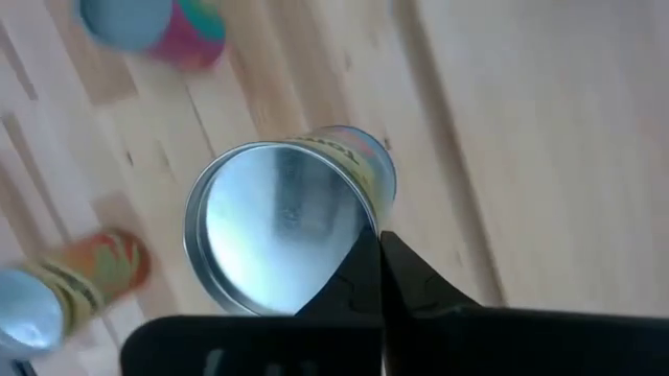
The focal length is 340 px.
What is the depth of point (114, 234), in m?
0.31
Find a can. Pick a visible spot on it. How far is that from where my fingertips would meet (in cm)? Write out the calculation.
Where the fingertips would meet: at (373, 248), depth: about 10.9 cm
Can: at (170, 30), depth: about 21.2 cm
Forward = object depth - fingertip depth = 21.2 - 10.9 = 10.3 cm
Right of the fingertips: about -11.7 cm
Down from the fingertips: about -11.8 cm
Straight-line distance = sqrt(forward^2 + right^2 + down^2) = sqrt(10.3^2 + (-11.7)^2 + (-11.8)^2) = 19.6 cm
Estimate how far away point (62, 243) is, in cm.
32.8
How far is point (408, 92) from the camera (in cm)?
28.2
